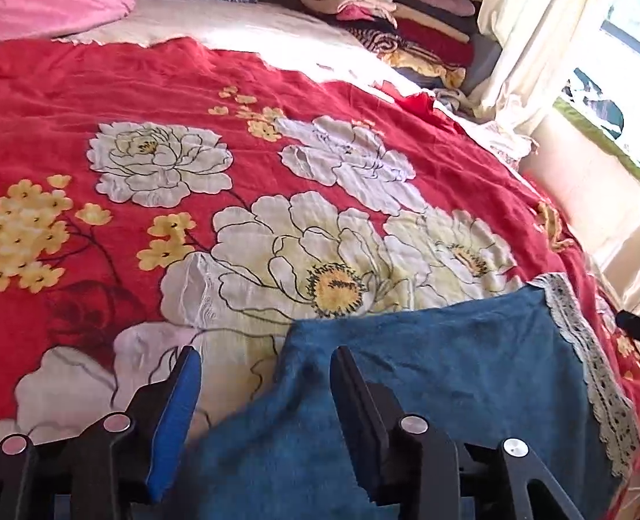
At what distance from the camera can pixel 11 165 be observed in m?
0.171

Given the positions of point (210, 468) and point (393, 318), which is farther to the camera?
point (393, 318)

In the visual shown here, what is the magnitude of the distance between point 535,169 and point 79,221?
6.204 ft

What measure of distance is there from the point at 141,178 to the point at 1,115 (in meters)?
0.209

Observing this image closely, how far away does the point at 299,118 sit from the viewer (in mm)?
369

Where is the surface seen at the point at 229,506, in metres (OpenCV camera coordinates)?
(-0.027, 0.083, 0.096)

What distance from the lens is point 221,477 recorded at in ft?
0.339

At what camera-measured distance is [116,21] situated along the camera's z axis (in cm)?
66.3

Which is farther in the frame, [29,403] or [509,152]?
[509,152]

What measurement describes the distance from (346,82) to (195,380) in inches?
21.16

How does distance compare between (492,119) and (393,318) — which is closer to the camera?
(393,318)

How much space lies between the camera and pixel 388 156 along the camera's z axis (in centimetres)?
37.8

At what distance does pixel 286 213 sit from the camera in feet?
0.792

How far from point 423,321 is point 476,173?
0.311 metres

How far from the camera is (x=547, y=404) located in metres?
0.188

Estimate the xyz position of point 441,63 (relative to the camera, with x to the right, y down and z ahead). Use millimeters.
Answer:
(670, -1016, 1584)

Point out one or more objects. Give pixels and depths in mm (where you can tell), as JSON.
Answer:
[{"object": "blue denim pants", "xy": [426, 382], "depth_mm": 167}, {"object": "white lace hem", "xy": [590, 365]}]

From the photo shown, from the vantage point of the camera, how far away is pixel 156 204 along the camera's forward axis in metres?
0.206
